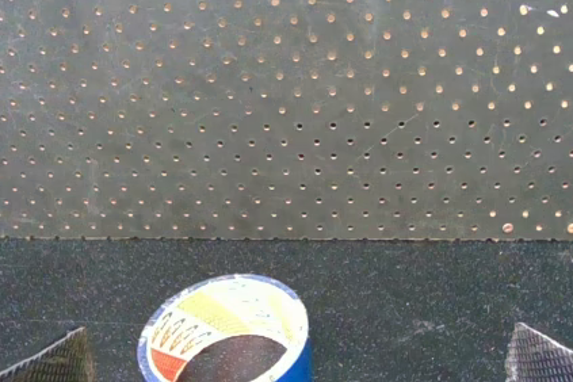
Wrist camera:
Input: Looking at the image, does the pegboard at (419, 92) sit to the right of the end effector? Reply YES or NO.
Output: YES.
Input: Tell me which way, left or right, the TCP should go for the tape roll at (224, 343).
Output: With the gripper as reference, the tape roll at (224, 343) sits to the left.
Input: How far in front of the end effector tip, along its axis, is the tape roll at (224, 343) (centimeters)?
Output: The forward offset of the tape roll at (224, 343) from the gripper's fingertips along the tool axis is 14.0 cm.
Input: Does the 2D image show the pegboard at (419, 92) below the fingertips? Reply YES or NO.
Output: NO.
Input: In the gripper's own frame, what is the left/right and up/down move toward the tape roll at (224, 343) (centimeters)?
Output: In the tool frame, pointing the fingers straight at the tape roll at (224, 343) calls for a shift of 5.4 cm to the left and 15.3 cm down.
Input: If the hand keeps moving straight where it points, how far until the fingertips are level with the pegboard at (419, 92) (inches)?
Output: The remaining forward travel before the fingers are even with the pegboard at (419, 92) is 9.6 in.
